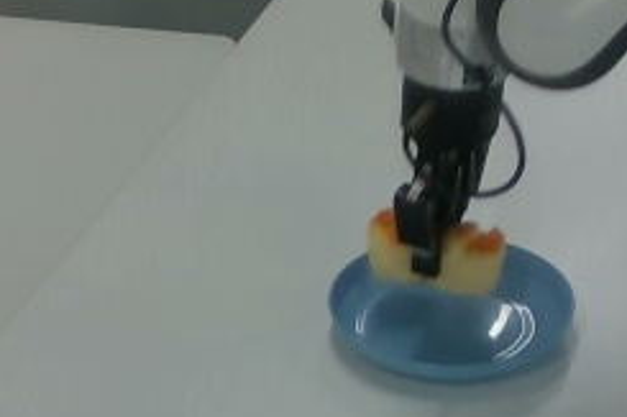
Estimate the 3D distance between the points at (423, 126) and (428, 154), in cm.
2.3
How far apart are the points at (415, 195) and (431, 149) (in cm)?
3.6
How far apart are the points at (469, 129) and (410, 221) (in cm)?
8.2
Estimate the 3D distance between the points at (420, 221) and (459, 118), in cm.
8.2
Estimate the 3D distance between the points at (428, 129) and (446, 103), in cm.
2.6
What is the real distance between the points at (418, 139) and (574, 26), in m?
0.219
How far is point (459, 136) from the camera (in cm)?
115.2
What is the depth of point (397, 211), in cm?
118.0
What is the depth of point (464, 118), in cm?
114.2
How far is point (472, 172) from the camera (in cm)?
122.3
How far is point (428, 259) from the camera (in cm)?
123.4
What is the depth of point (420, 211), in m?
1.165
